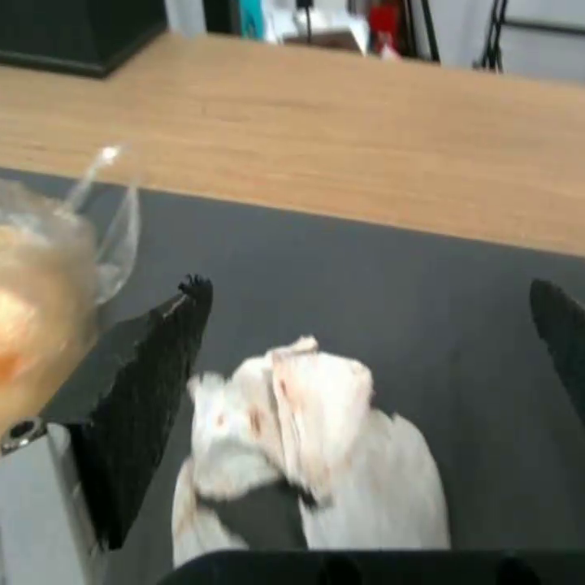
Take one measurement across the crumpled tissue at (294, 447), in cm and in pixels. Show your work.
Physical span ≈ 7.9 cm
Opposite edges: (189, 455), (424, 439)
Span in the image = √((424 - 189)² + (455 - 439)²) = 236 px
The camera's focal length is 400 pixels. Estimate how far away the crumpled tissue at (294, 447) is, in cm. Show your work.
Distance = focal length × physical span / span in the image = 400 × 7.9 / 236 = 13.4 cm
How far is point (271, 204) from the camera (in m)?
0.244
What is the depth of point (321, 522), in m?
0.120
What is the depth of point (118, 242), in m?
0.214
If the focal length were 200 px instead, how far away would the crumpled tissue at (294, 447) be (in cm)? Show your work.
Distance = focal length × physical span / span in the image = 200 × 7.9 / 236 = 6.7 cm
